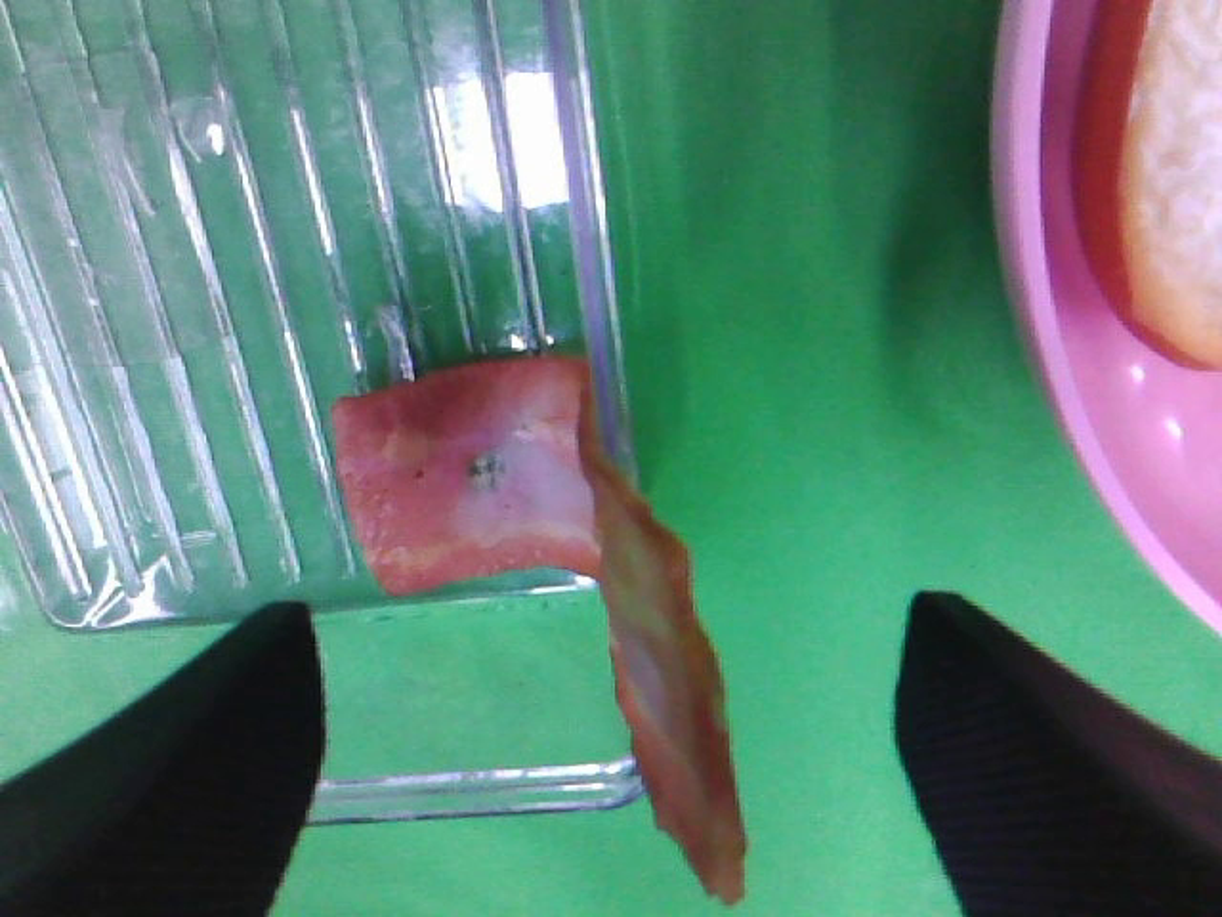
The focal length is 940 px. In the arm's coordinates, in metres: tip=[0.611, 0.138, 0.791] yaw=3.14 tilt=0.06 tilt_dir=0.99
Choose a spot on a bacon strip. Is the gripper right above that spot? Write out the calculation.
Bacon strip: at (480, 480)
Spot straight below the gripper: (613, 459)
Offset right in the picture ≈ -0.024 m
Offset up in the picture ≈ -0.004 m
Picture right, in the arm's axes = (cos(yaw), sin(yaw)) = (cos(3.14), sin(3.14)) = (-1.000, 0.002)
Picture up, in the arm's axes = (-sin(yaw), cos(yaw)) = (-0.002, -1.000)
Move = offset right × picture right + offset up × picture up = -0.024 × (-1.000, 0.002) + (-0.004) × (-0.002, -1.000) = (0.024, 0.004) m
New position = tip + move = (0.611, 0.138) + (0.024, 0.004) = (0.635, 0.142) m
Distance to move = √(0.024² + 0.004²) = 0.024 m
Lined up (within 0.02 m)? 0.024 ≥ 0.02, so no
